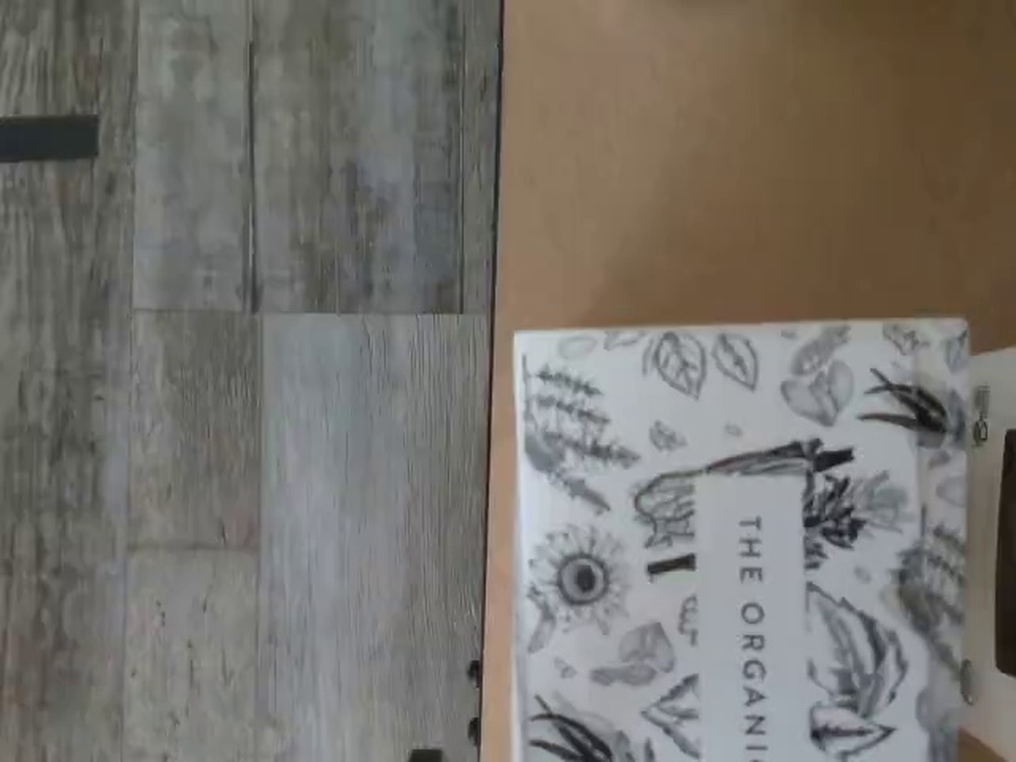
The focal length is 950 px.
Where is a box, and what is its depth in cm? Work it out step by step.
Location: (742, 492)
Opposite edges: (520, 542), (965, 540)
Apparent size = sqrt((965 - 520)^2 + (542 - 540)^2) = 445 px
Real size ≈ 6.1 cm
Distance from the camera = focal length * real size / apparent size = 950 * 6.1 / 445 = 13.0 cm
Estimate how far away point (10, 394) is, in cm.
39.6
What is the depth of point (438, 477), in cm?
39.3
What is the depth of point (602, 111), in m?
0.319
